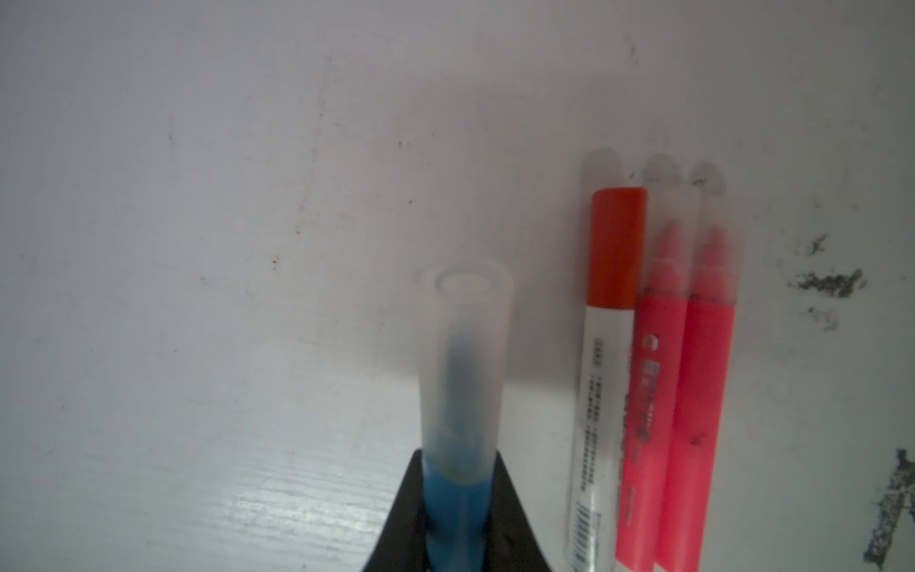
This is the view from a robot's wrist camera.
> From the camera's view, a person staring at the red cap at <616, 242> hears 'look at the blue pen at <458, 510>'. Which way do they turn, right or left?
Left
> With the camera held level facing north, which way from centre lies the red cap at <616, 242>, east or west?
East
> If the gripper's lateral error is its position minus the white pen at <591, 421>'s, with rightward positive in the camera view, is that error negative or positive?
Negative
> Name the side of the blue pen at <458, 510> where the pink pen at <653, 396> isn't, left or right.
Left
> Suppose you skip the blue pen at <458, 510> except when it is farther from the camera than the red cap at <616, 242>. Do you skip the blue pen at <458, 510>?
Yes
